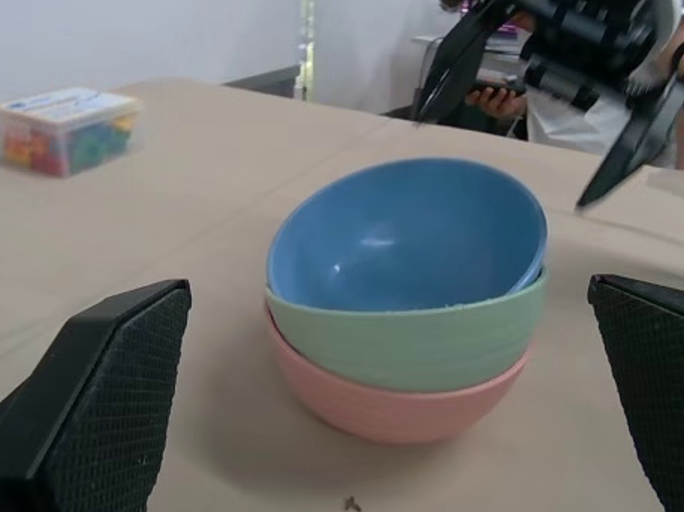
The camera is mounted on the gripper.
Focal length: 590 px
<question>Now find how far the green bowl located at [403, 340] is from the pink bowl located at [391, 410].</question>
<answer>roughly 1.5in</answer>
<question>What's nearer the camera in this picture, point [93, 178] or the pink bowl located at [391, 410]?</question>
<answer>the pink bowl located at [391, 410]</answer>
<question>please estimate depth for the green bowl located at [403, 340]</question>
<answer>roughly 9.0in</answer>
